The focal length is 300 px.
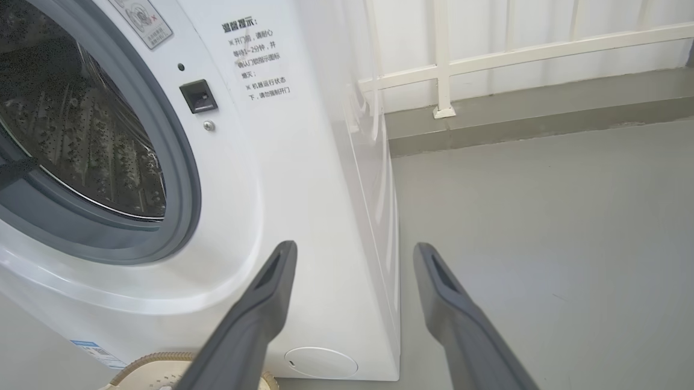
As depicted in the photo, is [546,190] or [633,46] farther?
[633,46]

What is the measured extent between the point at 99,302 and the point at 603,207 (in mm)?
894

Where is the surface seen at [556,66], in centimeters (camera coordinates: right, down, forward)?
(64.1, -39.4, 88.1)

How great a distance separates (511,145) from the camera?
2.749 feet

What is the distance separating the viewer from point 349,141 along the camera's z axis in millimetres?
230

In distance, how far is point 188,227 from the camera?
29.3 cm

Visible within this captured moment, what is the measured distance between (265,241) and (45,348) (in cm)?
77.5

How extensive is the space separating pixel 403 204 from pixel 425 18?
0.50 metres

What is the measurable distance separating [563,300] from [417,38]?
718 mm

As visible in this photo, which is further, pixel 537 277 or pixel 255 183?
pixel 537 277

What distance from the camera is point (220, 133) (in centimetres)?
22.5

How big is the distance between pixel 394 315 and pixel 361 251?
20.8 cm

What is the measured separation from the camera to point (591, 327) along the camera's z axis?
0.41 meters

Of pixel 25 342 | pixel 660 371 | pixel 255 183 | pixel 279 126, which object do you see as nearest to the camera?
pixel 279 126

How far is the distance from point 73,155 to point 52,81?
0.12m

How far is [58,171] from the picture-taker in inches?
15.35

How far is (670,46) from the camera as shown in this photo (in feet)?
2.64

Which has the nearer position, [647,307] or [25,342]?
[647,307]

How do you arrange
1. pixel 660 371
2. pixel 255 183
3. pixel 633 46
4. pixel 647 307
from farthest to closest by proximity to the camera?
pixel 633 46 > pixel 647 307 > pixel 660 371 > pixel 255 183

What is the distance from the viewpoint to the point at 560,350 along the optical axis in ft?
1.30

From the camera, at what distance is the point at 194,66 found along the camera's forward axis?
19.7 centimetres

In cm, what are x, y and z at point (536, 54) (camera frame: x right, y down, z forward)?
(52.5, -39.0, 80.1)

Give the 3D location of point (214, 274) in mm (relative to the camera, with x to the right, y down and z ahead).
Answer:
(-150, 91, 330)
